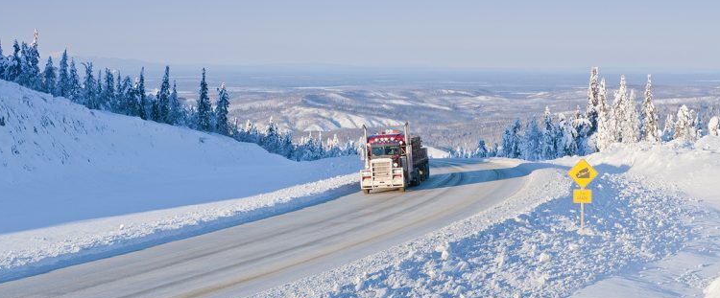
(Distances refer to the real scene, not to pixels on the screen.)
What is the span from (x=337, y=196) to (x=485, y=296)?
16.8 m

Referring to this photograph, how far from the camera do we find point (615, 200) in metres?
24.6

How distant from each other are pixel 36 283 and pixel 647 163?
31563 millimetres

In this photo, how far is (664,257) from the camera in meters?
16.4

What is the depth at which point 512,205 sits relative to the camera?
23.6 m

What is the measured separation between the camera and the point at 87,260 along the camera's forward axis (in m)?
15.8

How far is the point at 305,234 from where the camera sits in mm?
19115

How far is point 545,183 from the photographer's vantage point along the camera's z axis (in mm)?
30175

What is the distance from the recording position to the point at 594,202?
77.8 ft

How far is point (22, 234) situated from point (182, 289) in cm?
1020

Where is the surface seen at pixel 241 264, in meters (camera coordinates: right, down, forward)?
(-2.68, 2.63, 15.05)

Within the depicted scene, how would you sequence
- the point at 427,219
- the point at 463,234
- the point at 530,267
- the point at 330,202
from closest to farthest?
the point at 530,267, the point at 463,234, the point at 427,219, the point at 330,202

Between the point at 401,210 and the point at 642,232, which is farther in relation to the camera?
the point at 401,210

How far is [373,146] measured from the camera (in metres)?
31.2

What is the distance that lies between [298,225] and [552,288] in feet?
32.1

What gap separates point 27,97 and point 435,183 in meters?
24.9

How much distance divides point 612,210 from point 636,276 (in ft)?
27.9

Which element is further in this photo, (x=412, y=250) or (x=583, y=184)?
(x=583, y=184)

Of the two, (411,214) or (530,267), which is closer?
(530,267)

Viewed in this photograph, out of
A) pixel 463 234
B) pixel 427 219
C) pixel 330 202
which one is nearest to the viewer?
pixel 463 234

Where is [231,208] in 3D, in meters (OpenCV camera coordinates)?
(-4.63, 2.15, 24.06)

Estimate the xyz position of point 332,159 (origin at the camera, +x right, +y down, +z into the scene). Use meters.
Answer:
(-1.98, 0.76, 48.12)

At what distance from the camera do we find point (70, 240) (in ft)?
60.3
